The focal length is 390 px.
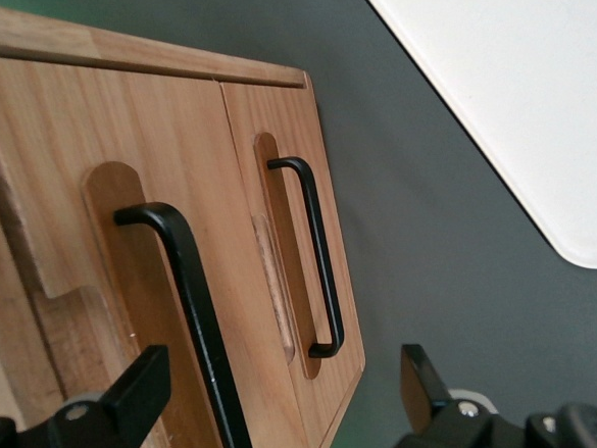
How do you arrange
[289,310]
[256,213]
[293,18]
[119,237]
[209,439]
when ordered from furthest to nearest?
[293,18], [289,310], [256,213], [209,439], [119,237]

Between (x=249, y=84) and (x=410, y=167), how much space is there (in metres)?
0.177

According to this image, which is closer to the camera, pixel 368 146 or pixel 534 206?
pixel 534 206

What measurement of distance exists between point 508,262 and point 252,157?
26.2 centimetres

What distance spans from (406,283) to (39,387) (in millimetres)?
346

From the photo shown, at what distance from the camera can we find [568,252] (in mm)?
339

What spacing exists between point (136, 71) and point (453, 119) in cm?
27.3

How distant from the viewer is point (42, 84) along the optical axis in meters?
0.153

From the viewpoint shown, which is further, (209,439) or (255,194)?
(255,194)

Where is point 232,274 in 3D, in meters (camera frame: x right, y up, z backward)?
(-0.041, -0.031, -0.248)

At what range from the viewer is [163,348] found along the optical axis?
13.9 centimetres

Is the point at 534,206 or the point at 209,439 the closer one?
the point at 209,439

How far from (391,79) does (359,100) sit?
36 millimetres

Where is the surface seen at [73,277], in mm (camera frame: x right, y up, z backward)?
(-89, -21, -157)

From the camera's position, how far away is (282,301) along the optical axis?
301 millimetres

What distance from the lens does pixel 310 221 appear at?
0.979 feet

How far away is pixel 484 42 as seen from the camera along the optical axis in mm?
326

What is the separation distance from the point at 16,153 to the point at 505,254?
37.7 cm

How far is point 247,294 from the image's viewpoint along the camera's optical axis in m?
0.260

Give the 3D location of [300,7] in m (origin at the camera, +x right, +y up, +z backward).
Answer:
(0.002, 0.216, -0.386)

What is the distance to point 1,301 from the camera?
0.443 ft

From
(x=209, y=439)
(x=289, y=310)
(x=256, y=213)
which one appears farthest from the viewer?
(x=289, y=310)

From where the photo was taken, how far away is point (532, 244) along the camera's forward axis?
13.98 inches
